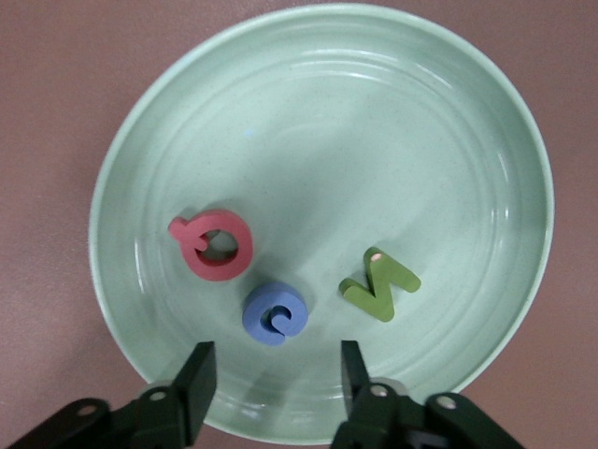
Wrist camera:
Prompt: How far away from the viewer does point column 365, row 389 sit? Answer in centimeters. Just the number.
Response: 11.5

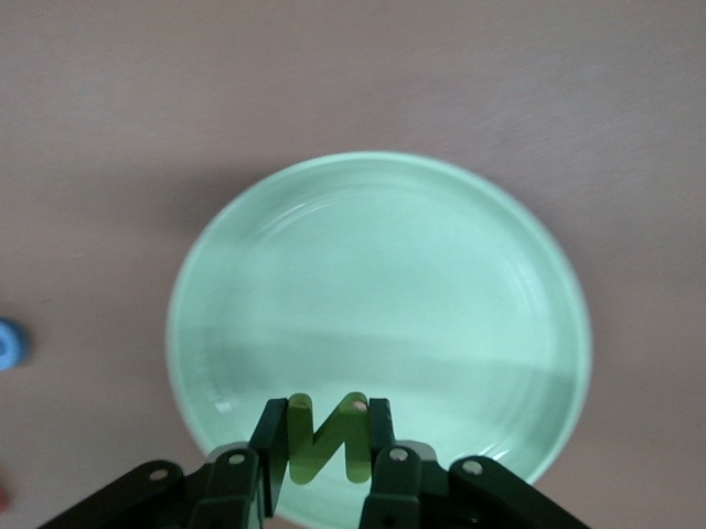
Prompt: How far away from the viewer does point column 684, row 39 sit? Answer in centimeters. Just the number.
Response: 18.1

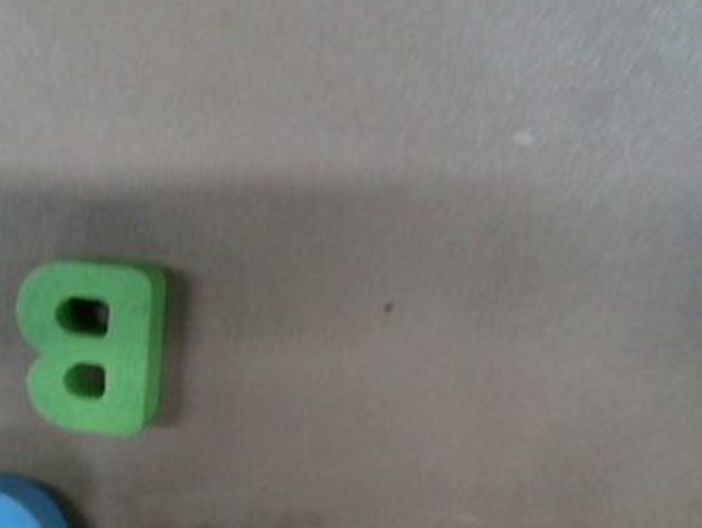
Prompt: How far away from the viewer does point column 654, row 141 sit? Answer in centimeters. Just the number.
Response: 14.2

